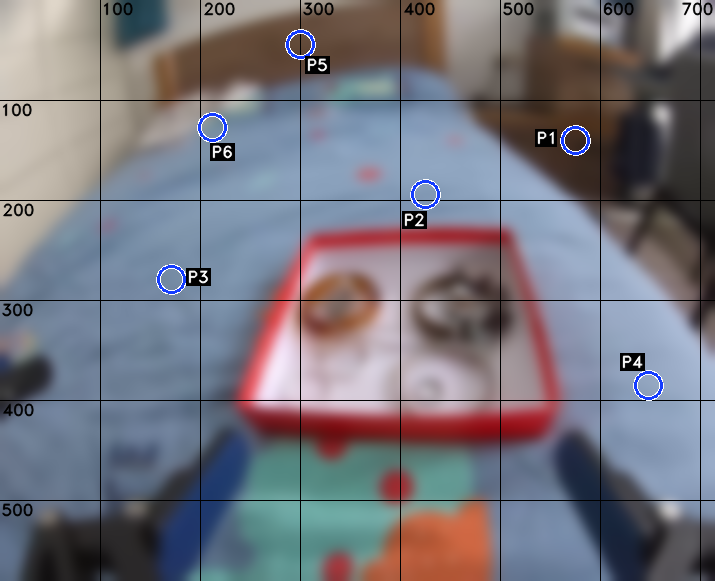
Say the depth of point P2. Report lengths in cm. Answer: Approx. 48.4 centimetres
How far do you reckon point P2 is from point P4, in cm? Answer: Approx. 37.0 centimetres
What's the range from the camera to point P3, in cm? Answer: Approx. 40.2 centimetres
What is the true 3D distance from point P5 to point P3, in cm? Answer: Approx. 165.8 centimetres
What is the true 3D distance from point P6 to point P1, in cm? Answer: Approx. 162.4 centimetres
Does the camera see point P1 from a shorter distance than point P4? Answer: No
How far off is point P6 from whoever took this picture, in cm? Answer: Approx. 128.8 centimetres
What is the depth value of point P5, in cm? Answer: Approx. 151.3 centimetres
